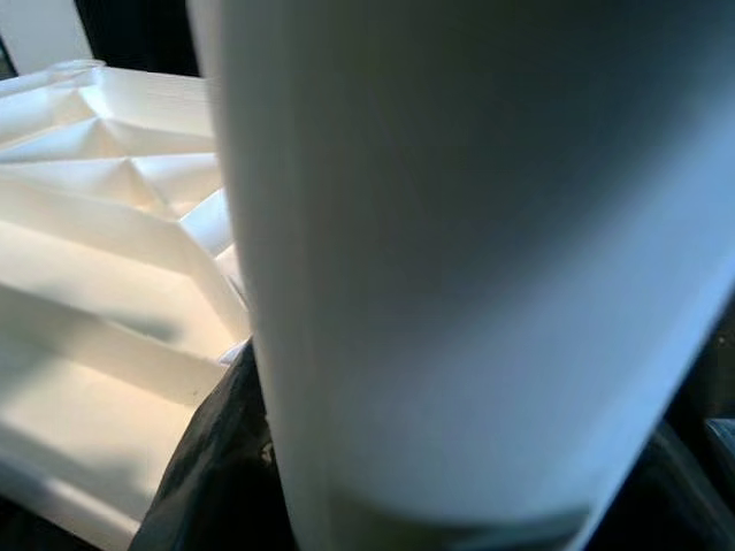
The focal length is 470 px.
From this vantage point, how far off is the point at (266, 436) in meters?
0.061 meters

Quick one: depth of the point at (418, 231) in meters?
0.045 meters

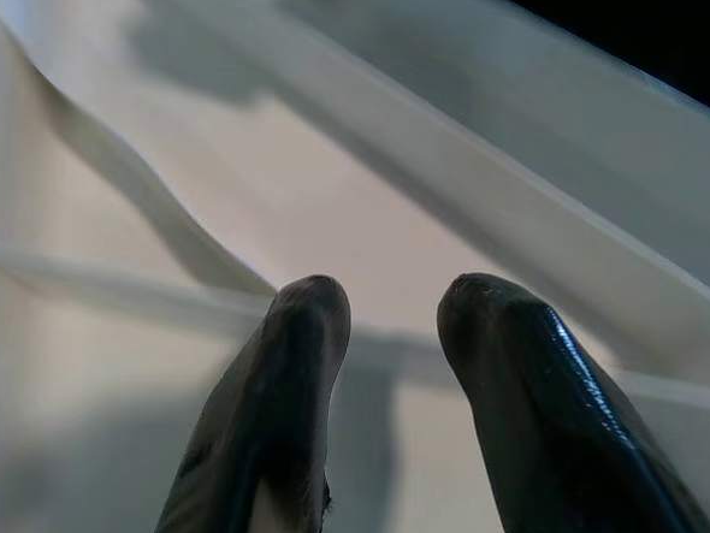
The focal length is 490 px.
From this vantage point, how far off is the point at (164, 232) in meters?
0.149 meters

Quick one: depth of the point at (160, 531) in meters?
0.057 meters

